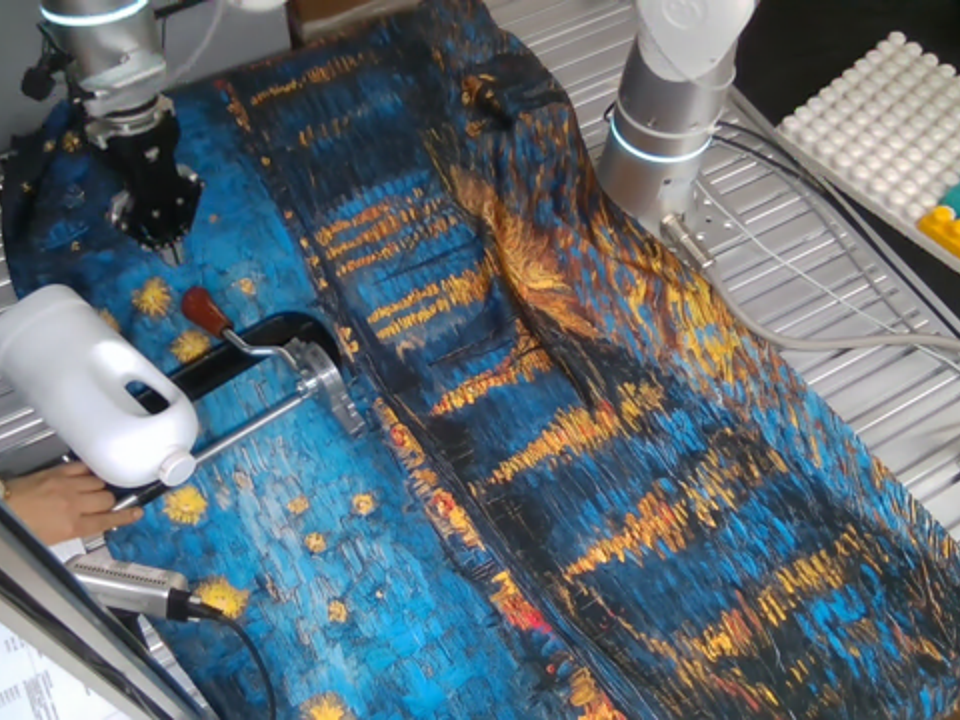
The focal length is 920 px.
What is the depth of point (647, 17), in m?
0.955
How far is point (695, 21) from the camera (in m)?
0.925
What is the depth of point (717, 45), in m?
0.940
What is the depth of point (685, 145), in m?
1.082
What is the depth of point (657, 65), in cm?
99.7
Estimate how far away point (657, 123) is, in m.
1.058
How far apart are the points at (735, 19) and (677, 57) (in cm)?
7.9
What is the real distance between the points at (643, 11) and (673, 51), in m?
0.052
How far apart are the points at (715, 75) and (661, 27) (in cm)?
8.7
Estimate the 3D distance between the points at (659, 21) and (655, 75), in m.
0.072
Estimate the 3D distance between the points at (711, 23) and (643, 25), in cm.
7.9
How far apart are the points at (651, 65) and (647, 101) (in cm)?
4.9
